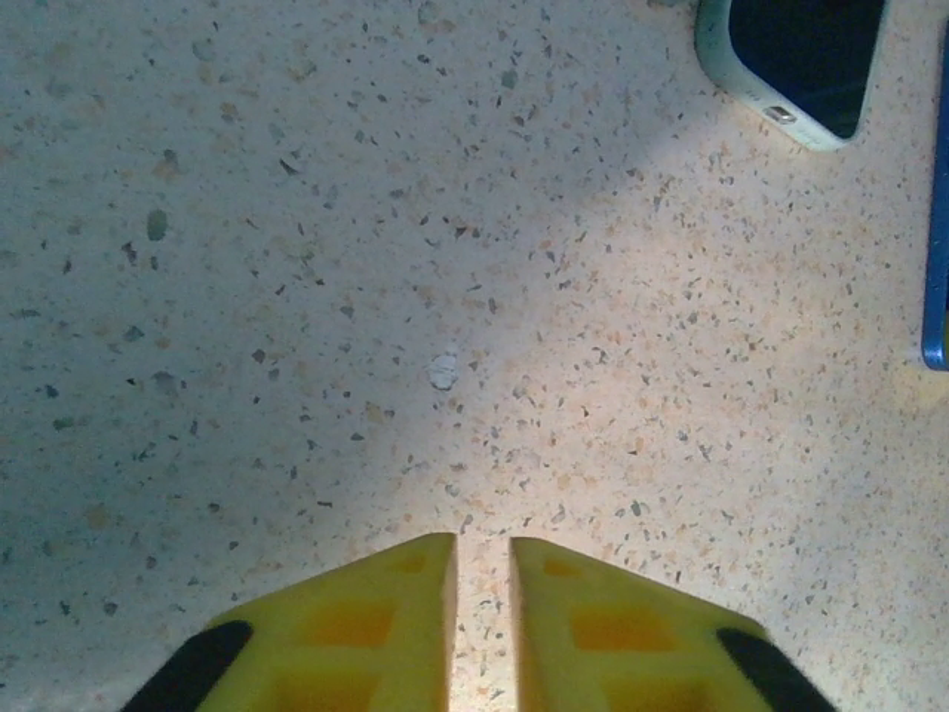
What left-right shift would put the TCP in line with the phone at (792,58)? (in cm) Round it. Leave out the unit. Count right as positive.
+9

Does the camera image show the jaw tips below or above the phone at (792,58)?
below

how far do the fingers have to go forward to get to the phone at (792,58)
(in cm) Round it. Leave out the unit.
13

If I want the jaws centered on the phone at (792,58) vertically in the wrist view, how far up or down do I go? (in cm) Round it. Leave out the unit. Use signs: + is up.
+7

